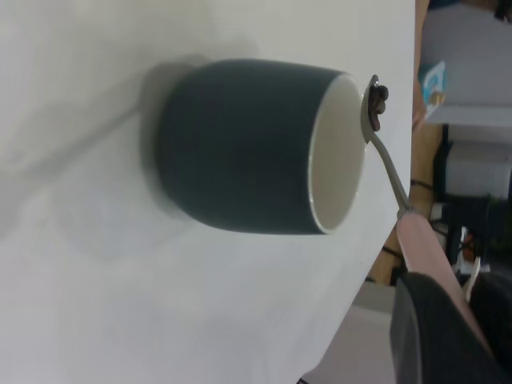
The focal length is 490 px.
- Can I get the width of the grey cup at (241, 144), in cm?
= 12.1
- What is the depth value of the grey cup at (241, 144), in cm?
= 22.7
